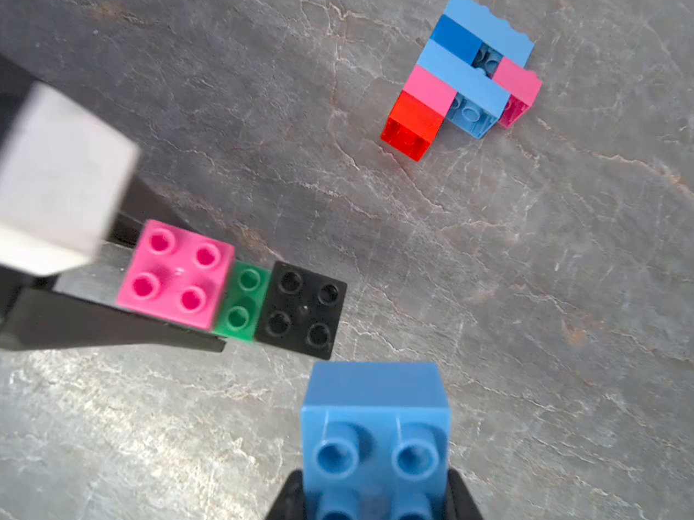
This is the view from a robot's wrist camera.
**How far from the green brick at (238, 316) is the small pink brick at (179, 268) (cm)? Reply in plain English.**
The straight-line distance between the small pink brick at (179, 268) and the green brick at (238, 316) is 2.9 centimeters.

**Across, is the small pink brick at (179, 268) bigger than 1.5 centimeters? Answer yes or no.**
yes

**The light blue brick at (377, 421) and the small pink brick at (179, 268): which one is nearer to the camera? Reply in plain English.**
Of the small pink brick at (179, 268) and the light blue brick at (377, 421), the one nearer the lens is the light blue brick.

